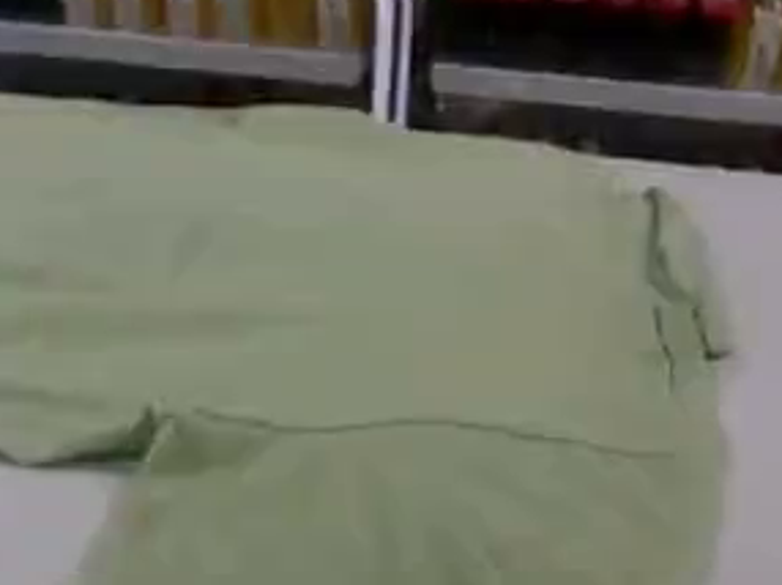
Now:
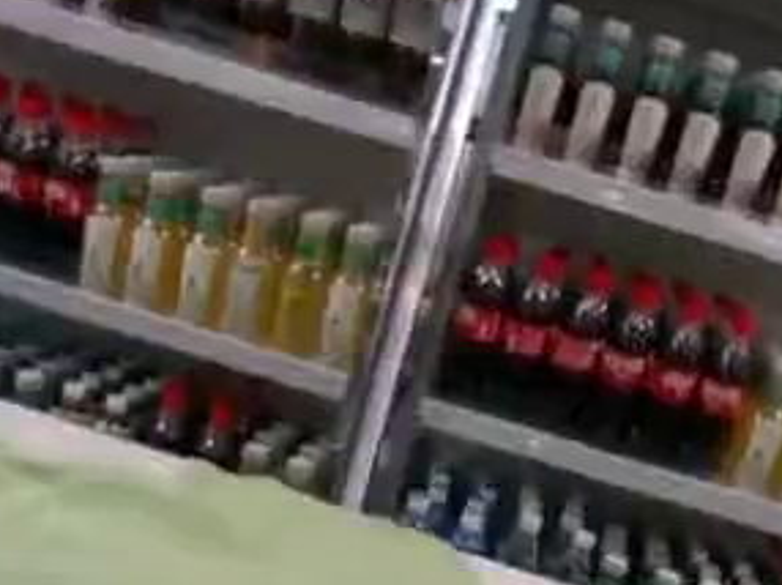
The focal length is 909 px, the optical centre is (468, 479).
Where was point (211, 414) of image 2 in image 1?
hidden
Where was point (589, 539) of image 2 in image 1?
hidden
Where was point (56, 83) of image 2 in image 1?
out of view
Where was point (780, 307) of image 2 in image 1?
out of view
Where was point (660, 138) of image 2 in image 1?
out of view
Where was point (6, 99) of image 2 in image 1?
out of view
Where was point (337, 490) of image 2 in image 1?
hidden
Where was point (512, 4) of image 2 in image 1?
out of view
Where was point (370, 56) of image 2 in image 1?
out of view
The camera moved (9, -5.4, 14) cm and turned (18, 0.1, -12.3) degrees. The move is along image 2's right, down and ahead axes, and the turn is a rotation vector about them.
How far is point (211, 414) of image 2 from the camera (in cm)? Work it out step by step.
Same point in image 1: hidden, so can't triangulate
Depth by eye ≈ 135.2 cm
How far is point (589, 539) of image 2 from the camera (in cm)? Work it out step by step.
Same point in image 1: hidden, so can't triangulate
Depth by eye ≈ 130.8 cm
